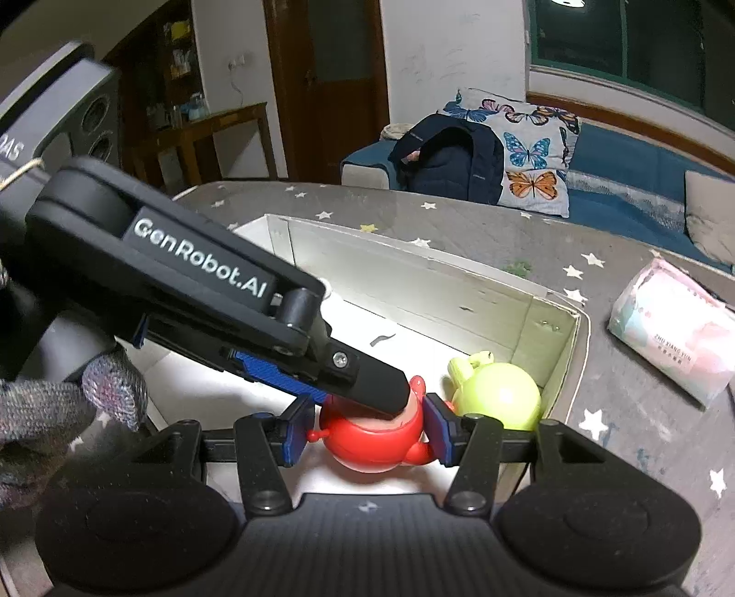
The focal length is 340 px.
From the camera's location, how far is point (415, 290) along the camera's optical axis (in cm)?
23.8

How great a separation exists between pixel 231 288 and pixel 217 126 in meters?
2.289

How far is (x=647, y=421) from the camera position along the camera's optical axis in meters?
0.174

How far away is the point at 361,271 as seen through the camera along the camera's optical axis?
26.4 centimetres

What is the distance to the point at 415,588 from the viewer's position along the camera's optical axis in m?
0.036

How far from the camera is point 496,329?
20.9 centimetres

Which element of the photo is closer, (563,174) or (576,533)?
(576,533)

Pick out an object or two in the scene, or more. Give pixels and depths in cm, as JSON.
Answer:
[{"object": "dark bag", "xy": [450, 156], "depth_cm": 109.5}, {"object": "toy", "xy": [372, 436], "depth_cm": 13.4}]

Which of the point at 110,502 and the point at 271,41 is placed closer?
the point at 110,502

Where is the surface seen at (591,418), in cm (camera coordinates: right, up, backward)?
(15.1, -6.7, -18.7)

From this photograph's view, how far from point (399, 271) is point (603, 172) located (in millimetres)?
1640

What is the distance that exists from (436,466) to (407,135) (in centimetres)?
109.6

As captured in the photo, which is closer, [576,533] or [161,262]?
[576,533]

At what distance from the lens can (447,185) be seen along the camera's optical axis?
1134 millimetres

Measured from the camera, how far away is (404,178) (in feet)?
3.886

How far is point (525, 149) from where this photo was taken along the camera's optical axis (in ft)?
3.935

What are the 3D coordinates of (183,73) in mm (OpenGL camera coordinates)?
(-1653, 2214, -2142)

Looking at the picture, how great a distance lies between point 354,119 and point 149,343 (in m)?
2.242
